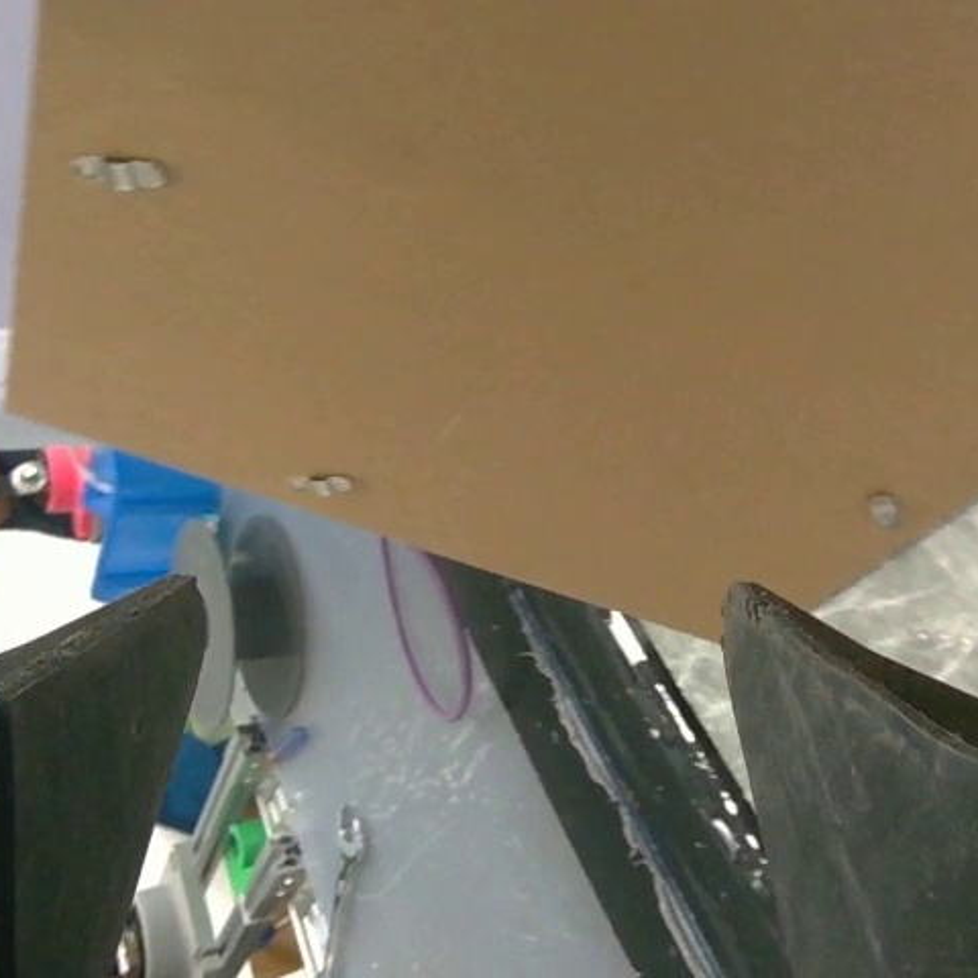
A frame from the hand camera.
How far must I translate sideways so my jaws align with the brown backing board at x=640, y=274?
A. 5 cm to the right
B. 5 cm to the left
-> A
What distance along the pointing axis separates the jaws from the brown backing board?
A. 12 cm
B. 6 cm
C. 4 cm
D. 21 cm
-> A
